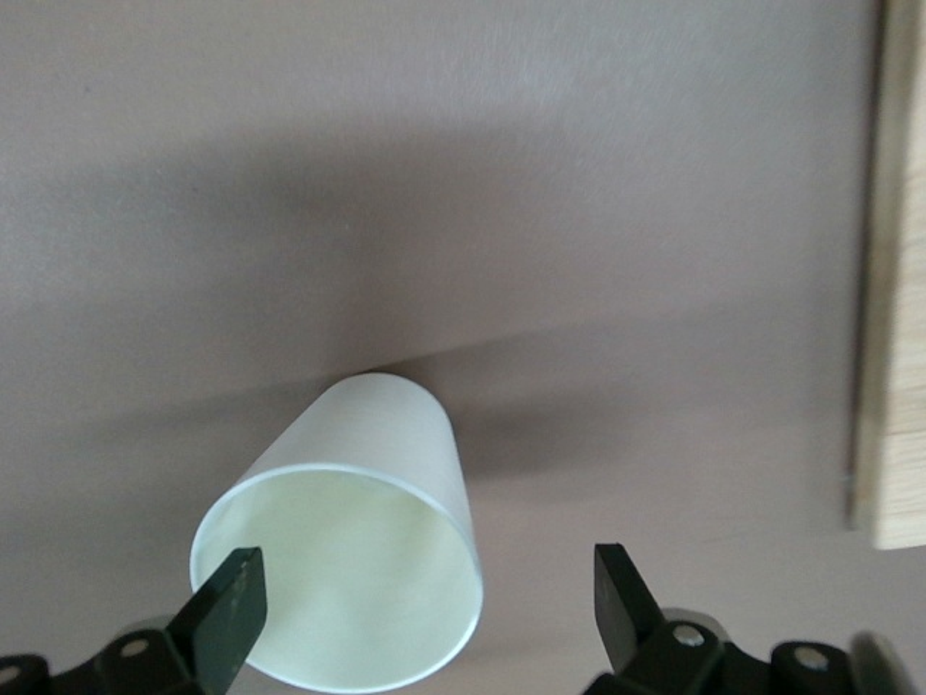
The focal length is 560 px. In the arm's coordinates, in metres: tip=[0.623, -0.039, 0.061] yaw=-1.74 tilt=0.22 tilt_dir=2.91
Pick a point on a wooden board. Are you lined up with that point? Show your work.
Wooden board: pixel (891, 398)
Spot straight below the gripper: (439, 449)
Error right in the image ≈ 0.168 m
Error up in the image ≈ 0.024 m
Image right, in the arm's axes = (cos(yaw), sin(yaw)) = (cos(-1.74), sin(-1.74)) = (-0.168, -0.986)
Image up, in the arm's axes = (-sin(yaw), cos(yaw)) = (0.986, -0.168)
Move = error right × image right + error up × image up = 0.168 × (-0.168, -0.986) + 0.024 × (0.986, -0.168) = (-0.005, -0.170) m
Goal = tip + move = (0.623, -0.039) + (-0.005, -0.170) = (0.618, -0.209) m
Length of the move = √((-0.005)² + (-0.170)²) = 0.170 m
Lined up (within 0.02 m)? 0.170 ≥ 0.02, so no
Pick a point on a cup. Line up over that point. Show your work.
Cup: pixel (391, 477)
Spot straight below the gripper: (439, 449)
Error right in the image ≈ -0.006 m
Error up in the image ≈ 0.039 m (measured parallel to the ground, though from here the point appears below the landing spot)
Image right, in the arm's axes = (cos(yaw), sin(yaw)) = (cos(-1.74), sin(-1.74)) = (-0.168, -0.986)
Image up, in the arm's axes = (-sin(yaw), cos(yaw)) = (0.986, -0.168)
Move = error right × image right + error up × image up = -0.006 × (-0.168, -0.986) + 0.039 × (0.986, -0.168) = (0.039, -0.001) m
Goal = tip + move = (0.623, -0.039) + (0.039, -0.001) = (0.662, -0.040) m
Length of the move = √(0.039² + (-0.001)²) = 0.039 m
Lined up before the move (within 0.02 m)? 0.039 ≥ 0.02, so no
